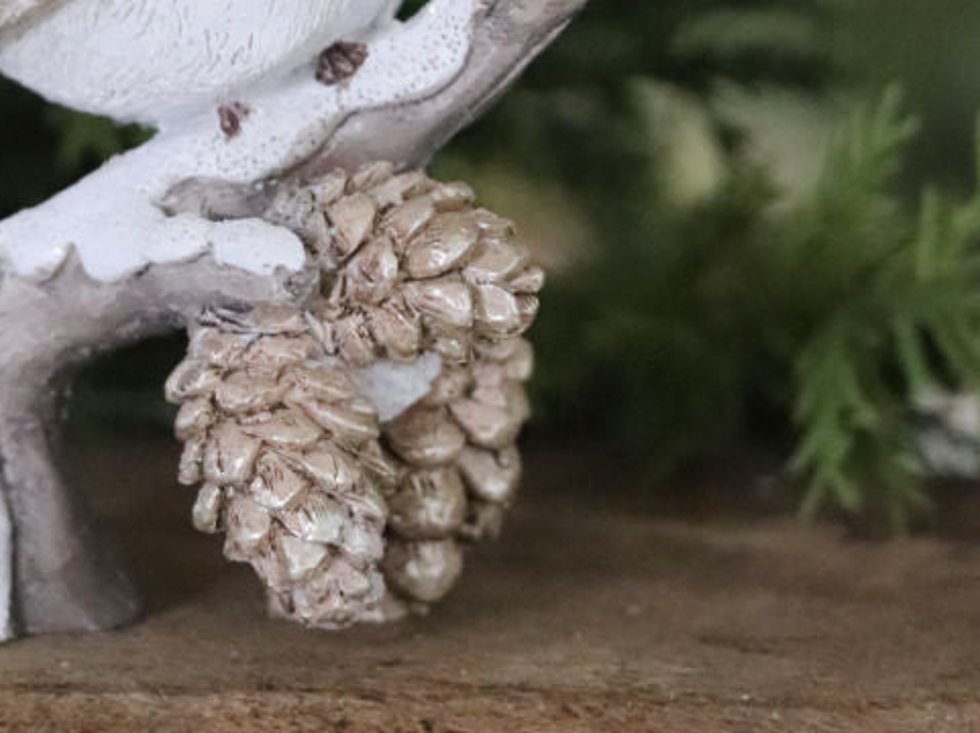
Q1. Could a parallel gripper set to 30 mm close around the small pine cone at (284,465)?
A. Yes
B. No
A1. A

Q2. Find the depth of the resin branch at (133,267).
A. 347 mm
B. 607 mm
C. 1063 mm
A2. A

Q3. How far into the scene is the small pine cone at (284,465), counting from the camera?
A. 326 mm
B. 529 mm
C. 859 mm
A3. A

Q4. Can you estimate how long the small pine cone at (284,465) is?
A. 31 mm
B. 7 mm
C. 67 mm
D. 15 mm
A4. A

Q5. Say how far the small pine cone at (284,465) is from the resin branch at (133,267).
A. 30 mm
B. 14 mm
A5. A

